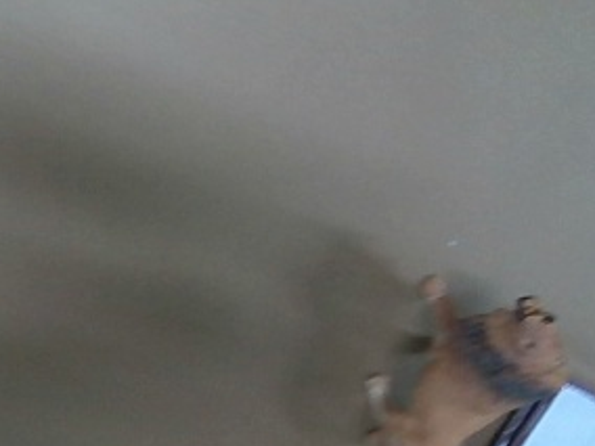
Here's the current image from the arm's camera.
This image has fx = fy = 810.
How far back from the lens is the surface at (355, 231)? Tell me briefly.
347 mm.

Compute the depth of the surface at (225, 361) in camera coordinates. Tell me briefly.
349 mm, roughly.

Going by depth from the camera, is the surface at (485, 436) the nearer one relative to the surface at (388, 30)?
No

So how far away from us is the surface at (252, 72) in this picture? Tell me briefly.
315 mm or so.

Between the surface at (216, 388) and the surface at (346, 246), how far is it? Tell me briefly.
I'd say 83 mm.

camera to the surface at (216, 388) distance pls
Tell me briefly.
Depth: 352 mm.

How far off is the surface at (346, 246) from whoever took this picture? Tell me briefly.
Depth: 348 mm.

